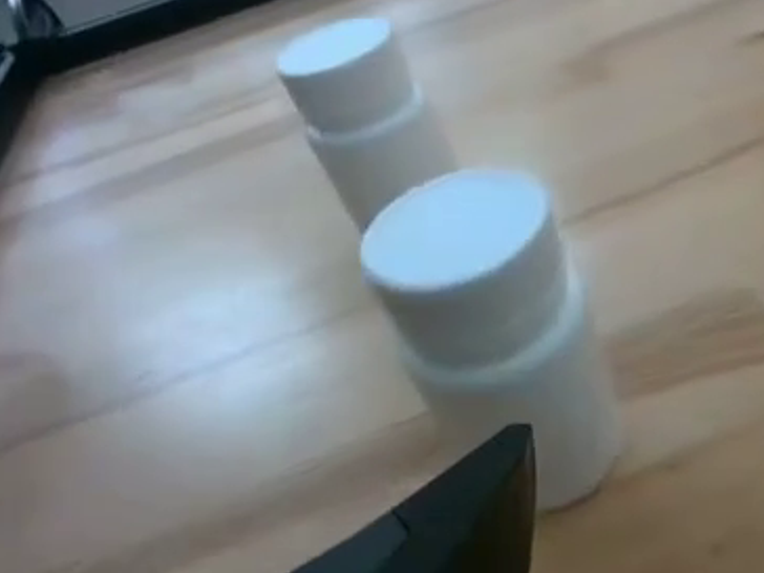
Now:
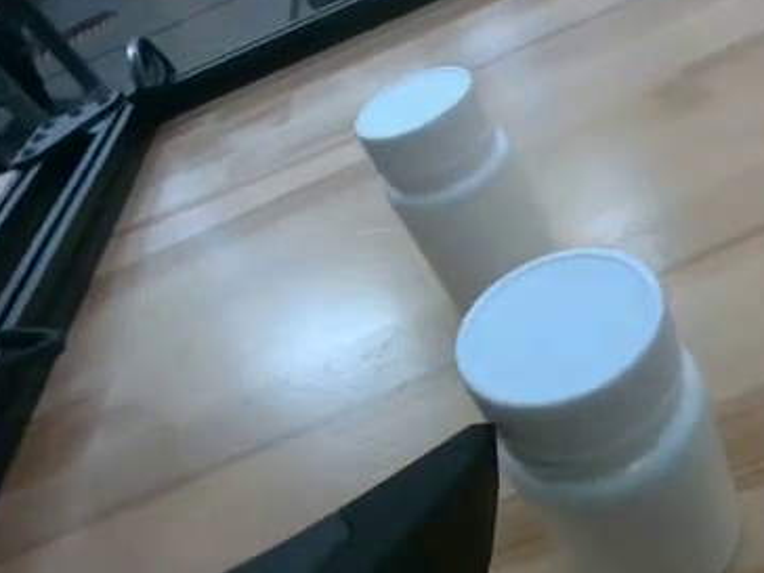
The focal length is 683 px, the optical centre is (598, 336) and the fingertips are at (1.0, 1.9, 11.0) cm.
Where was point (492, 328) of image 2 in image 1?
[395, 227]
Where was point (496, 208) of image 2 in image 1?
[410, 154]
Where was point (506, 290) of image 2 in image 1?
[410, 201]
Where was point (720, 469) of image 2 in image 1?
[604, 378]
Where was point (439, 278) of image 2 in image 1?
[352, 219]
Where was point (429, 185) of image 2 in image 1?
[348, 124]
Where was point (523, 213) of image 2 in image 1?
[434, 157]
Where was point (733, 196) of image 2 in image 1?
[629, 158]
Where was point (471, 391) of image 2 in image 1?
[370, 279]
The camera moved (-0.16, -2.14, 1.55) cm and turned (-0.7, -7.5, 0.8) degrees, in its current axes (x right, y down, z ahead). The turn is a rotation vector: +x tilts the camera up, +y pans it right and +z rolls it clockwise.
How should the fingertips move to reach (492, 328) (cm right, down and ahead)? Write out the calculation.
Match in image 1: (395, 227)
Lens distortion: small
Without the rotation = (395, 227) rotated by (0.7, 7.5, -0.8) degrees = (487, 224)
Parallax in y = 224 - 328 = -104 px
Pixels from centre = 224 - 336 = -112 px
Depth = (focal length * move down - pixels from centre * move ahead) / parallax = (683 * (-2.14) - (-112) * 1.55) / (-104) = (-1461.62 - (-173.6)) / (-104) = -1288.02 / (-104) = 12.4 cm
Right of the camera = (x - centre x) * depth / focal length = (492 - 598) * 12.4 / 683 = -1.9 cm
Down from the camera = (y - centre y) * depth / focal length = (328 - 336) * 12.4 / 683 = -0.1 cm
From the fingertips = (right, down, depth) - fingertips = (-1.9, -0.1, 12.4) - (1.0, 1.9, 11.0) = (-2.9, -2.0, 1.4) cm
Would the fingertips close on that exact spot? no
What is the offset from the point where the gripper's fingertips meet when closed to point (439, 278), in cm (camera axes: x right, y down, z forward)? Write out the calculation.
Match in image 1: (352, 219)
Lens distortion: small
Without the rotation = (352, 219) rotated by (0.7, 7.5, -0.8) degrees = (447, 218)
Parallax in y = 218 - 278 = -60 px
Pixels from centre = 218 - 336 = -118 px
Depth = (focal length * move down - pixels from centre * move ahead) / parallax = (683 * (-2.14) - (-118) * 1.55) / (-60) = (-1461.62 - (-182.9)) / (-60) = -1278.72 / (-60) = 21.3 cm
Right of the camera = (x - centre x) * depth / focal length = (439 - 598) * 21.3 / 683 = -5.0 cm
Down from the camera = (y - centre y) * depth / focal length = (278 - 336) * 21.3 / 683 = -1.8 cm
From the fingertips = (right, down, depth) - fingertips = (-5.0, -1.8, 21.3) - (1.0, 1.9, 11.0) = (-6.0, -3.7, 10.3) cm
Would the fingertips close on that exact spot? no
